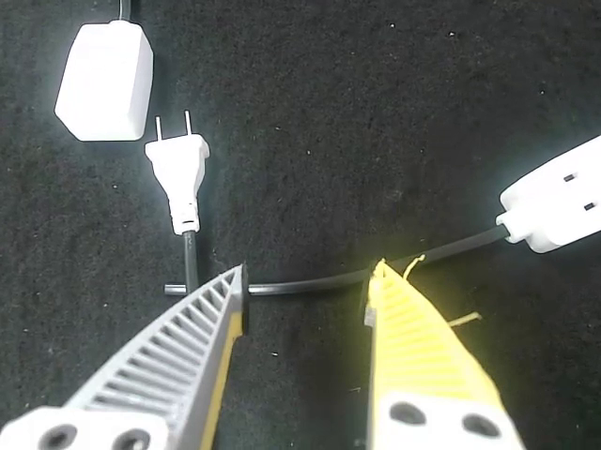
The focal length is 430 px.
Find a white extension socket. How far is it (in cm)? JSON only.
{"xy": [554, 206], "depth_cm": 15.6}
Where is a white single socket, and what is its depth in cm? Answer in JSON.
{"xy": [106, 80], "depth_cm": 18.5}
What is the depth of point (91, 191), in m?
0.190
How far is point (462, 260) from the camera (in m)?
0.169
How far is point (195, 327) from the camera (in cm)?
10.0
